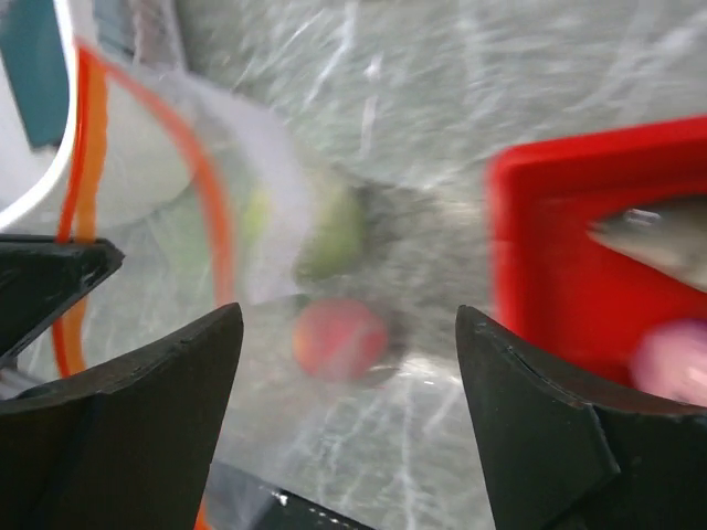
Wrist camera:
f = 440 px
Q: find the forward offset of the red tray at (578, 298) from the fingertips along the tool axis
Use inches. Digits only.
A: 4.2
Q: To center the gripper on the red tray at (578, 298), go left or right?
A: right
